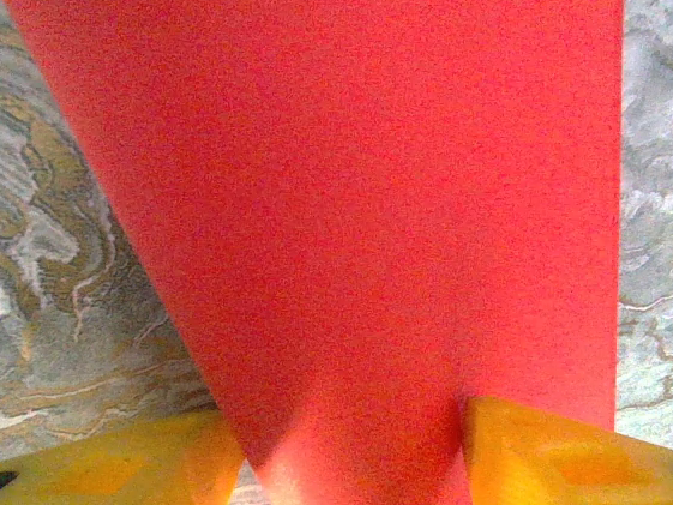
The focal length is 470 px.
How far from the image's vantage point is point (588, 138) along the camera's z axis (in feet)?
0.29

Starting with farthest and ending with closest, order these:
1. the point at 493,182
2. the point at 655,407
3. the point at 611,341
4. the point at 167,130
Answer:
1. the point at 655,407
2. the point at 611,341
3. the point at 493,182
4. the point at 167,130

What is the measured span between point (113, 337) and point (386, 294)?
46 mm

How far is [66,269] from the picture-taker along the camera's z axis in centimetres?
6.9

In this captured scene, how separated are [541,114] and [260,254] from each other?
5.4cm

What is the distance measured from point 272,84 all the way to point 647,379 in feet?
0.43

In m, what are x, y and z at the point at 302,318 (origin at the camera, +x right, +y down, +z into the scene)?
(-0.006, 0.011, 0.078)

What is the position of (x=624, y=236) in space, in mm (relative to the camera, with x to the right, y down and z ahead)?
(65, -4, 106)

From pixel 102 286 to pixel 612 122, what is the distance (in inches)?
3.77

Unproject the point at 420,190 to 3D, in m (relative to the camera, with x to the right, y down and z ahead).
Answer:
(0.014, -0.010, 0.078)

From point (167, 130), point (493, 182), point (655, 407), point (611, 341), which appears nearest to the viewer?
point (167, 130)

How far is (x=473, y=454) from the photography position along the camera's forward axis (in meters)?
0.09

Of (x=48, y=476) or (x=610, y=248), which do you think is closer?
(x=48, y=476)

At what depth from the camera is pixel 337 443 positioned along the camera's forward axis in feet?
0.30

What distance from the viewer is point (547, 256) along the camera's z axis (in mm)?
94

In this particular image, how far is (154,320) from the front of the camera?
0.08 meters

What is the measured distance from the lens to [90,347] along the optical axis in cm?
7.5

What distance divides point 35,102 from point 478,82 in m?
0.06

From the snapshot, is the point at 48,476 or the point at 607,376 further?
the point at 607,376

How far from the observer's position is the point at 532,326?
9.9 cm

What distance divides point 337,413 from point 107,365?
4.1 centimetres

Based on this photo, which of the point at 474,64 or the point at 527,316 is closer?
the point at 474,64

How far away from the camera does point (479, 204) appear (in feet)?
0.27
